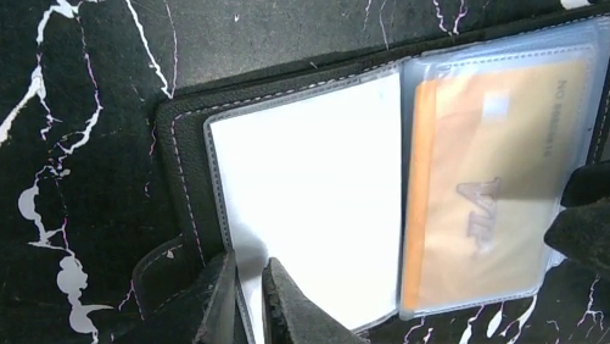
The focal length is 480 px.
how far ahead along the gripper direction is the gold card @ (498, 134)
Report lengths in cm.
3.5 cm

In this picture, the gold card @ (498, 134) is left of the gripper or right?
right

